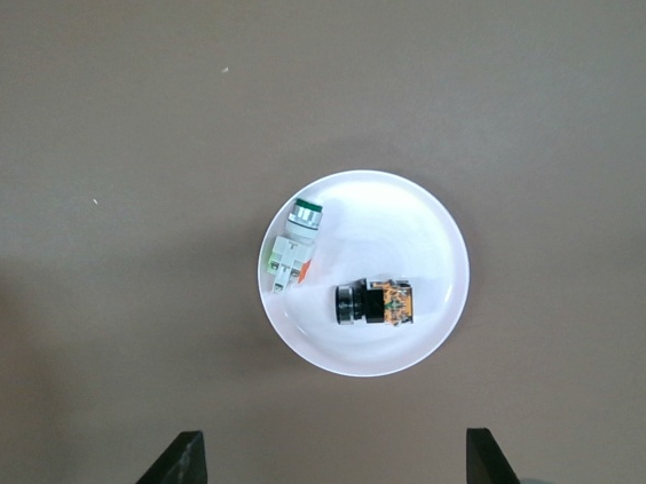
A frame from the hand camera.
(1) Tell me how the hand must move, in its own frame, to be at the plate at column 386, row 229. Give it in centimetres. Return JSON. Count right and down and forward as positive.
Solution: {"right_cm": 3.3, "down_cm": -7.4, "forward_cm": 24.0}
